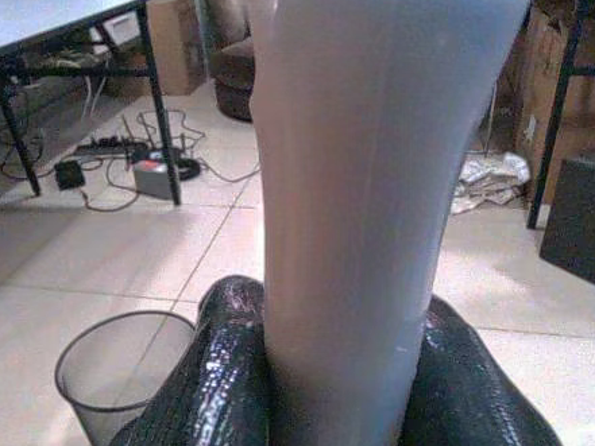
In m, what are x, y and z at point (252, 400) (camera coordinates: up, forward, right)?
(-0.020, 0.062, -0.005)

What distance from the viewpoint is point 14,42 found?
0.966 meters

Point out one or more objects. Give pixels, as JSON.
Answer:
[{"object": "silver broom handle", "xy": [370, 204]}]

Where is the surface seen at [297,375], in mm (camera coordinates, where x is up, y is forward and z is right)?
(-18, 66, 0)

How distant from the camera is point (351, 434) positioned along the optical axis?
0.224 feet

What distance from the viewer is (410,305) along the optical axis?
0.061 metres

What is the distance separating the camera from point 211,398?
6.0cm

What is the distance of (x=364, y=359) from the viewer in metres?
0.062

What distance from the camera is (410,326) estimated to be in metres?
0.063

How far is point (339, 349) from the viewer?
2.41 inches

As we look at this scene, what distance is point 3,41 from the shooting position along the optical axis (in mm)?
978

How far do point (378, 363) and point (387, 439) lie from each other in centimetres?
1.6
